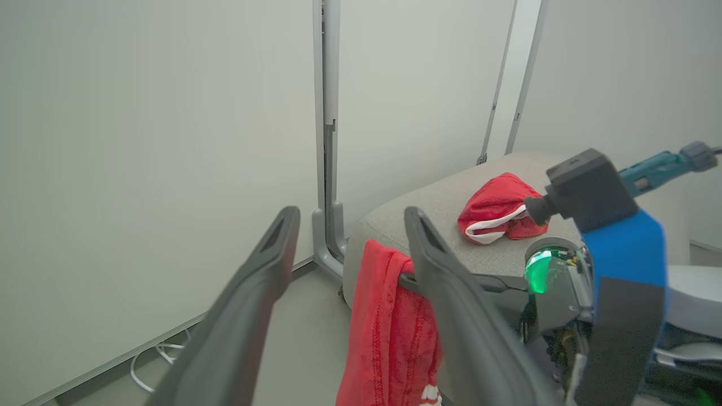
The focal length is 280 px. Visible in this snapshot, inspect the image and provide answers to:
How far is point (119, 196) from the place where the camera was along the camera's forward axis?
1.563 feet

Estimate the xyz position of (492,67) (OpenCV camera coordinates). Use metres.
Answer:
(0.629, -0.610, 1.304)

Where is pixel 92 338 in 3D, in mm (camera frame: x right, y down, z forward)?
(-526, 282, 509)

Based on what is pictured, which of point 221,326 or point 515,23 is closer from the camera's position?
point 221,326

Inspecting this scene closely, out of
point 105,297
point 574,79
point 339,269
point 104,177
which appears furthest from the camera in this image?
point 574,79

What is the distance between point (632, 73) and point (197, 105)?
148.7 cm

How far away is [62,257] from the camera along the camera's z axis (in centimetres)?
44.2

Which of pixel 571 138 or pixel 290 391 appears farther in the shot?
pixel 571 138

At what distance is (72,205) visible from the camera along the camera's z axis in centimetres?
43.2

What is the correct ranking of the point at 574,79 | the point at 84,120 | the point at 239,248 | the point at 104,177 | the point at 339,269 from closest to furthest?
the point at 84,120
the point at 104,177
the point at 239,248
the point at 339,269
the point at 574,79

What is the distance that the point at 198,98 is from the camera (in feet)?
1.701

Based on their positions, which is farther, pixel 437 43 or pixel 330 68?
pixel 437 43

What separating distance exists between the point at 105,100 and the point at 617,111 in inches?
63.35

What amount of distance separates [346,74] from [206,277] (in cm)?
62.1

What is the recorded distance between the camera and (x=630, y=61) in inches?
39.71

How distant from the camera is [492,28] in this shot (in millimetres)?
1192

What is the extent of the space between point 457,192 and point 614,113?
96.4 centimetres

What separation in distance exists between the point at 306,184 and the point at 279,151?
13.2cm

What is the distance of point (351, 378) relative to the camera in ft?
0.644

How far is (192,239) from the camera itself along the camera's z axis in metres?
0.595

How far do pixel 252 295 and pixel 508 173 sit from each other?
564mm

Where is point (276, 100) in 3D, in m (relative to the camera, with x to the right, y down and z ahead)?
(-0.194, -0.217, 0.630)

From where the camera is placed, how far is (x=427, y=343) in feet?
0.607
